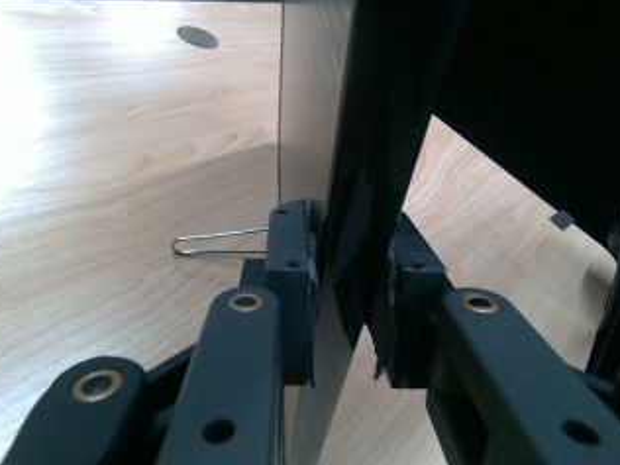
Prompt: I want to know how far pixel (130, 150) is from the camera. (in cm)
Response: I'd say 32.2 cm.

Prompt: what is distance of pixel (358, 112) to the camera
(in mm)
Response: The depth is 67 mm.

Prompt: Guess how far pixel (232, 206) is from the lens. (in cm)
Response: Estimated at 32.6 cm.

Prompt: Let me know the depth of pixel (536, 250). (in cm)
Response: Around 46.4 cm.

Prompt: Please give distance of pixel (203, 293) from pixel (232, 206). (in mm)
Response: Close to 84 mm.

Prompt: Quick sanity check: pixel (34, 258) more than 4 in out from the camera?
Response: Yes.

